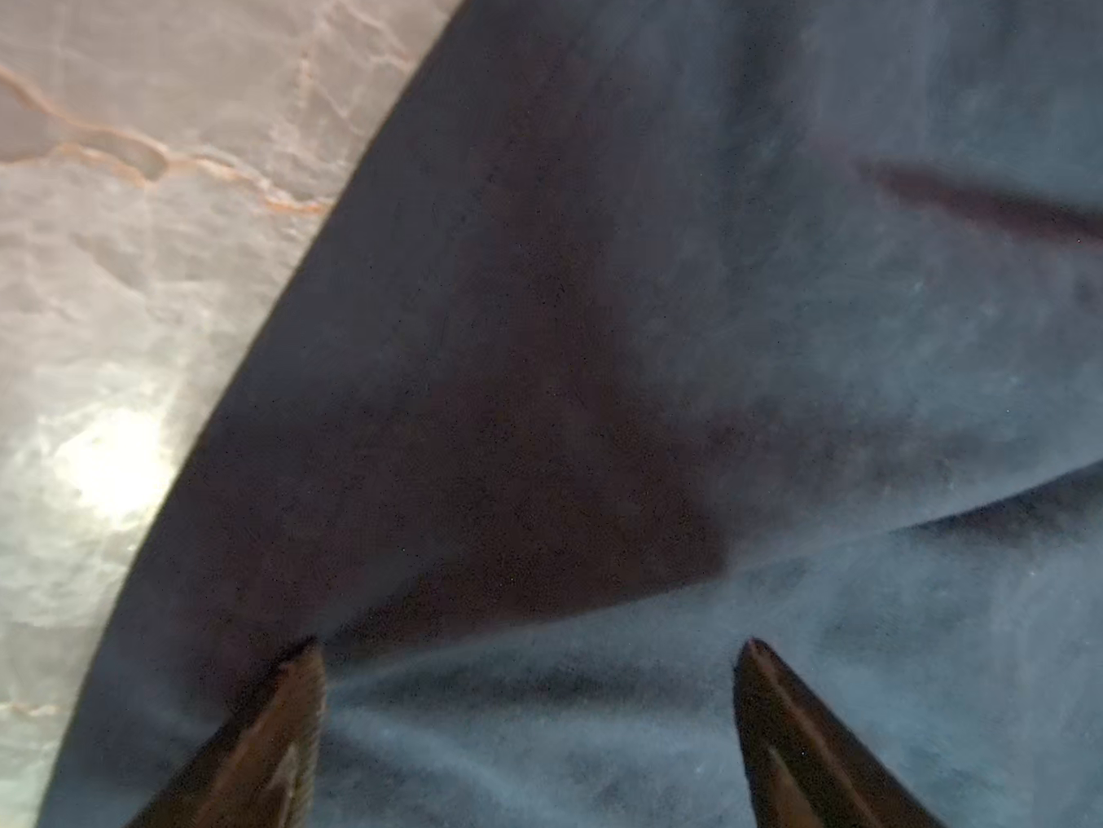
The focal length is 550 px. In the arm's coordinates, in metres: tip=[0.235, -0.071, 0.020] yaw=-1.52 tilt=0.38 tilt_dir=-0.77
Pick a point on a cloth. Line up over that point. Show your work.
Cloth: pixel (885, 248)
Spot straight below the gripper: (506, 631)
Offset right in the image ~ 0.069 m
Offset up in the image ~ 0.067 m
Image right, in the arm's axes = (cos(yaw), sin(yaw)) = (cos(-1.52), sin(-1.52)) = (0.051, -0.999)
Image up, in the arm's axes = (-sin(yaw), cos(yaw)) = (0.999, 0.051)
Move = offset right * image right + offset up * image up = 0.069 * (0.051, -0.999) + 0.067 * (0.999, 0.051) = (0.070, -0.066) m
New position = tip + move = (0.235, -0.071) + (0.070, -0.066) = (0.305, -0.137) m
Length of the move = sqrt(0.070**2 + (-0.066)**2) = 0.096 m
Lined up before the move (within 0.02 m)? 0.096 >= 0.02, so no
